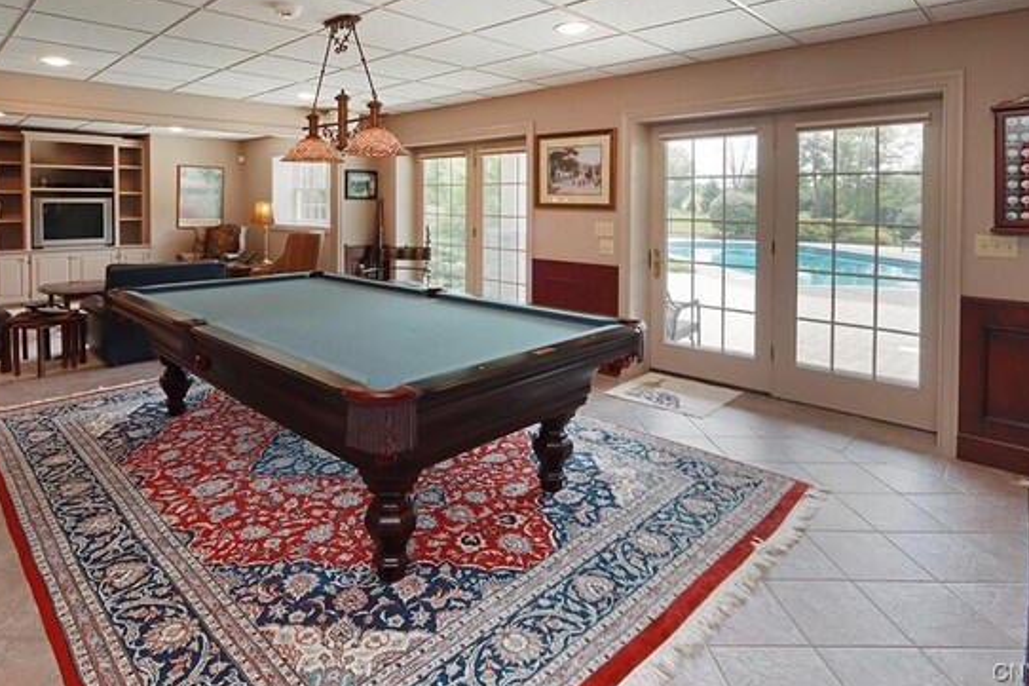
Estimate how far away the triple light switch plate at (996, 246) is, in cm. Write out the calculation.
Edges: (973, 244), (1018, 247)
Physical span ≈ 23.1 cm
Apparent span = √((1018 - 973)² + (247 - 244)²) = 45 px
Focal length ≈ 650 px
Distance from the camera = focal length · physical span / apparent span = 650 · 23.1 / 45 = 333.7 cm
